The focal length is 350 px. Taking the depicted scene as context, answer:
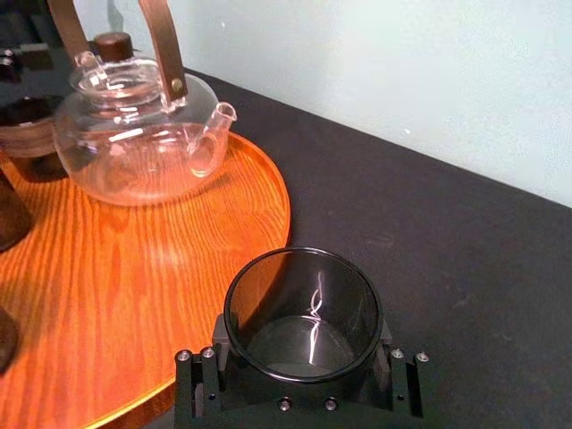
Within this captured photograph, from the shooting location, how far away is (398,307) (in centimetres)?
22.7

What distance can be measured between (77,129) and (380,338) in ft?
0.864

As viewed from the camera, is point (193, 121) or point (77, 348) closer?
point (77, 348)

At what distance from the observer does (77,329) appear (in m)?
0.216

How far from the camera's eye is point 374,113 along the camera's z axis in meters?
0.397

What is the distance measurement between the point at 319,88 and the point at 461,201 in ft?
0.728

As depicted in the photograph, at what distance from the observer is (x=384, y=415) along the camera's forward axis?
122 millimetres

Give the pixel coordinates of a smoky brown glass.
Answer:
[303,315]

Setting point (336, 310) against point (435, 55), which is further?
point (435, 55)

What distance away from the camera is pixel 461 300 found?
22.9cm

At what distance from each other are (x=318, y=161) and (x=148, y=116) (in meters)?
0.169

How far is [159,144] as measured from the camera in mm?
267

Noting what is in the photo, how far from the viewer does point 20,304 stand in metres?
0.231

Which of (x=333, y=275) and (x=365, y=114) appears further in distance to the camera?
(x=365, y=114)

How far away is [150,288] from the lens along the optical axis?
0.239 meters

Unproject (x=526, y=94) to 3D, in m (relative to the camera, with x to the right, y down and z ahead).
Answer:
(0.198, -0.104, 0.289)

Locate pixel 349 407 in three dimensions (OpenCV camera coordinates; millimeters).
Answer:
(22, 65, 122)

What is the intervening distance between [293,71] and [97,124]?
0.865 ft
